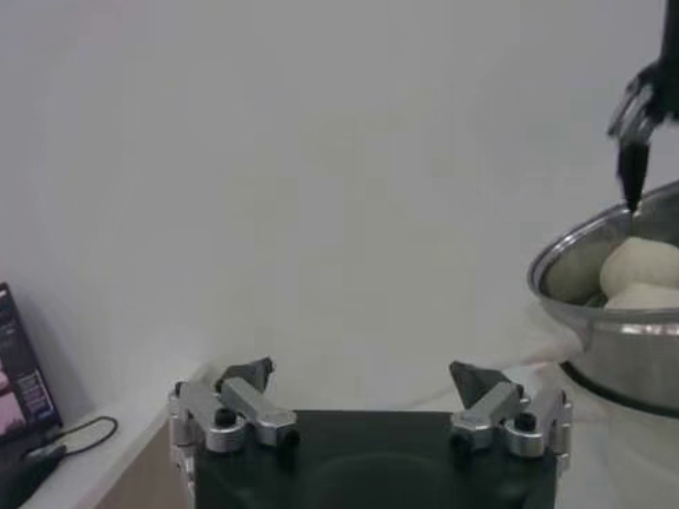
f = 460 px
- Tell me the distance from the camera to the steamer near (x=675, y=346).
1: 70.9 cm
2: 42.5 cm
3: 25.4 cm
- 3
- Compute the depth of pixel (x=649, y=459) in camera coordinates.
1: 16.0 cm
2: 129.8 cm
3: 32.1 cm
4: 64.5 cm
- 3
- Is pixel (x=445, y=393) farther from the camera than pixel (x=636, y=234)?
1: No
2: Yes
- 2
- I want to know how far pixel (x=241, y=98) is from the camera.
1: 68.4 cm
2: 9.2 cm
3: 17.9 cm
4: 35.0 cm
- 1
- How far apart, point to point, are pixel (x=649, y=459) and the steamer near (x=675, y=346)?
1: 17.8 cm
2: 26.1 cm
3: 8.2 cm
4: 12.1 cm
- 4
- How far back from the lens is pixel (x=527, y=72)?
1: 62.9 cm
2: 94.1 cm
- 1
